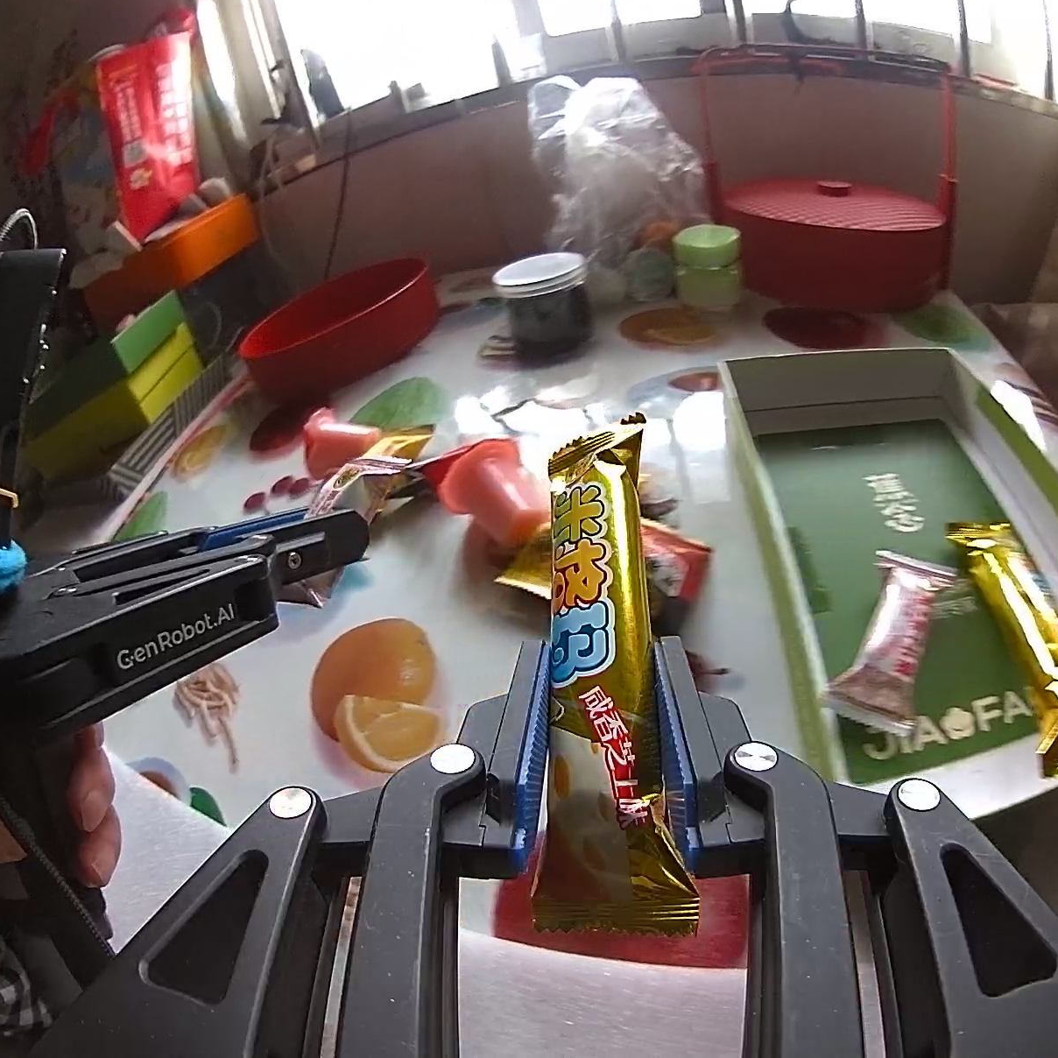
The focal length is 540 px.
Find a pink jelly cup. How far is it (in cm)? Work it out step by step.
Pixel: (488, 486)
Endpoints: (461, 455), (535, 531)
Apparent size = √((535 − 461)² + (531 − 455)²) = 106 px
Real size ≈ 5.1 cm
Distance = focal length × real size ÷ apparent size = 540 × 5.1 ÷ 106 = 26.0 cm
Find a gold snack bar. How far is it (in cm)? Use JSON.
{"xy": [609, 866], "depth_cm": 8.5}
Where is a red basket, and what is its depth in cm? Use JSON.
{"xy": [361, 320], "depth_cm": 40.5}
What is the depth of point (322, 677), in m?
0.22
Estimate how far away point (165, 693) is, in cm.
22.4
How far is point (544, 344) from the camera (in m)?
0.40
